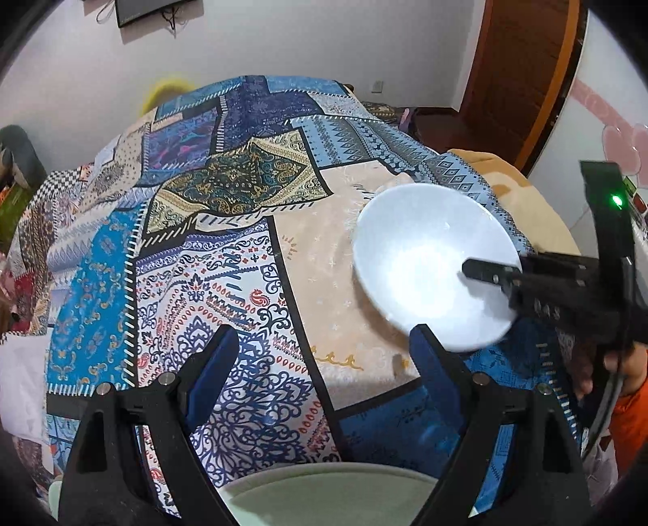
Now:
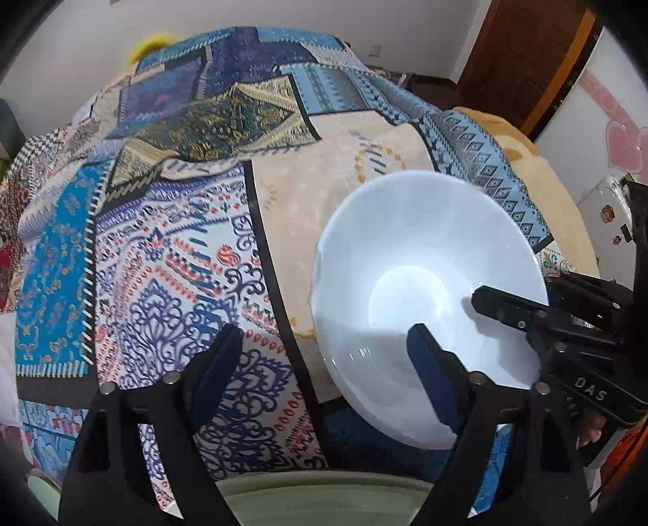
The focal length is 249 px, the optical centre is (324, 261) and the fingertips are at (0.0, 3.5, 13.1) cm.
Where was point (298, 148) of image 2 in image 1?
[312, 203]
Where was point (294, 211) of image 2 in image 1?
[312, 260]
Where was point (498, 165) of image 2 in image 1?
[486, 202]
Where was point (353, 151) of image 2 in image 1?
[359, 204]
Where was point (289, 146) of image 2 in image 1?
[304, 201]
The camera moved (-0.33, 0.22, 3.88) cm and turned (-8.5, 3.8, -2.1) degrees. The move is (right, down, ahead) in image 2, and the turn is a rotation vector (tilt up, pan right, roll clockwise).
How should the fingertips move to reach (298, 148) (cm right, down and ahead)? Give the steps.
Same point in image 1: (312, 203)
Lens distortion: too large to triangulate
Depth by eye ≈ 19.4 cm
Right of the camera ≈ -2.2 cm
Down from the camera ≈ -9.5 cm
From the fingertips = (right, down, depth) - fingertips = (-2.2, -9.5, 19.4) - (0.0, 3.5, 13.1) = (-2.2, -13.0, 6.3) cm
Would the fingertips close on that exact spot? no
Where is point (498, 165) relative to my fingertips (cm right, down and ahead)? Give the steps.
Same point in image 1: (486, 202)
Lens distortion: too large to triangulate
Depth by eye ≈ 18.6 cm
Right of the camera ≈ 17.0 cm
Down from the camera ≈ -9.4 cm
From the fingertips = (right, down, depth) - fingertips = (17.0, -9.4, 18.6) - (0.0, 3.5, 13.1) = (17.0, -12.9, 5.5) cm
Would the fingertips close on that exact spot? no
